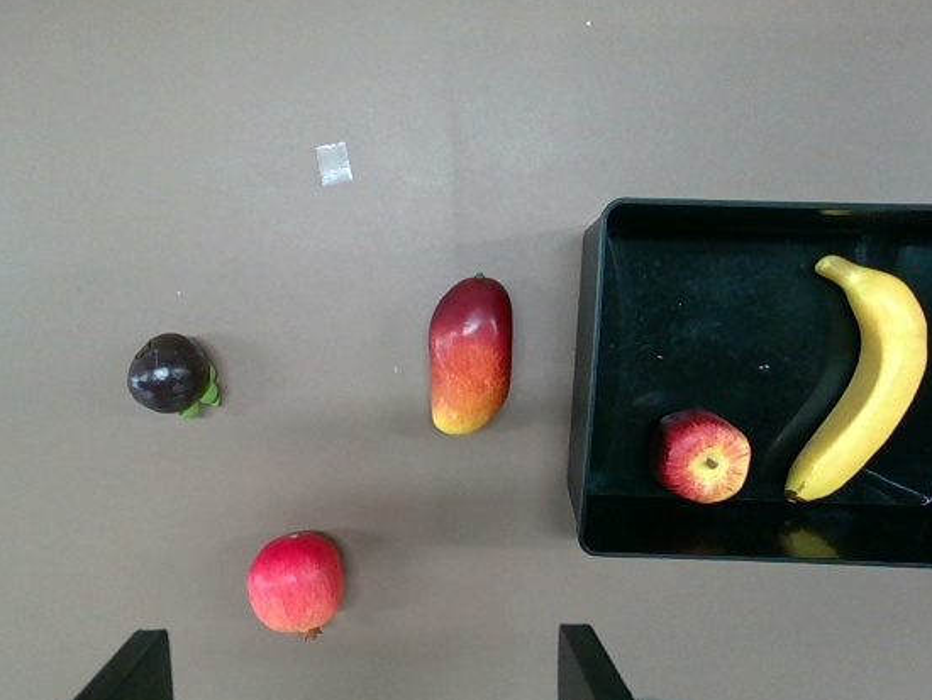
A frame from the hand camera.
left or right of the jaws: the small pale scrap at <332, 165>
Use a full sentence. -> To line up with the small pale scrap at <332, 165>, the gripper must shift left.
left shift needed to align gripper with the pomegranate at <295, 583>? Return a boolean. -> True
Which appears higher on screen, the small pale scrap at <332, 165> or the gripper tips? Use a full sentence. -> The small pale scrap at <332, 165> is higher in the camera image.
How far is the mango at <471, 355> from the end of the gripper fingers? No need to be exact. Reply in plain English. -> Straight-line range from the fingertips to the mango at <471, 355>: 33 cm.
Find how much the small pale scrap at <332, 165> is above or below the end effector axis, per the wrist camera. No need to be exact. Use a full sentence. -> In the gripper frame, the vertical correction needed to align with the small pale scrap at <332, 165> is 21 cm up.
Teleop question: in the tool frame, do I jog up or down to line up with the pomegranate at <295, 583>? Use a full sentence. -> To aim directly at the pomegranate at <295, 583>, the end effector must shift, in its own frame, down.
